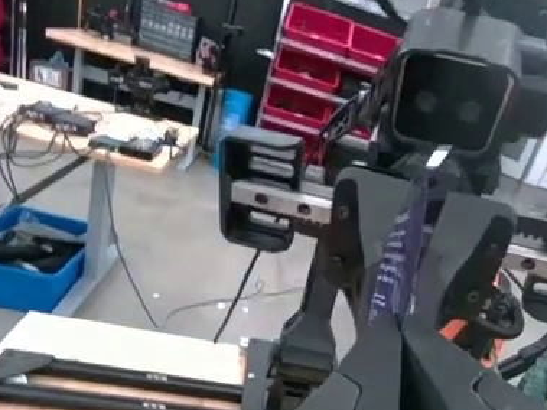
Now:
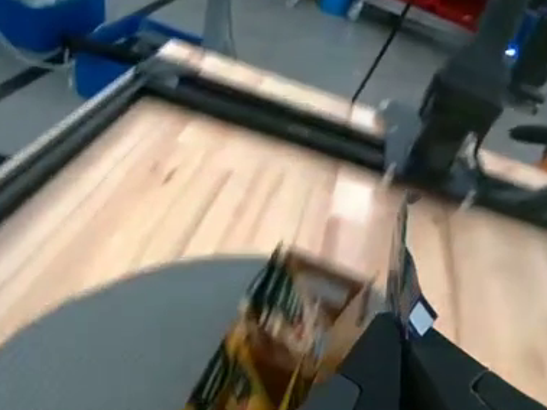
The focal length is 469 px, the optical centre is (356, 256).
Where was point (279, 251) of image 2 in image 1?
out of view
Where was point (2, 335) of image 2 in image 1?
out of view
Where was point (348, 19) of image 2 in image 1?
hidden
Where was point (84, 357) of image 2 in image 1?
out of view
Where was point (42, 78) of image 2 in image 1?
out of view
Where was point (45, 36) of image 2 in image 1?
out of view
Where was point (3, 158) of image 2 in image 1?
out of view
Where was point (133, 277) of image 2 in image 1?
out of view
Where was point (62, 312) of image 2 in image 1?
out of view
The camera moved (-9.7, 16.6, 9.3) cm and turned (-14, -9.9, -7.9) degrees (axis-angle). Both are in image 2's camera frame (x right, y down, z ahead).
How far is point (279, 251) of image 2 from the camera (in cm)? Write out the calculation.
Match in image 1: out of view, so can't triangulate
Depth by eye ≈ 32.5 cm
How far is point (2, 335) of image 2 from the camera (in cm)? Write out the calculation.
Match in image 1: out of view, so can't triangulate
Depth by eye ≈ 29.8 cm
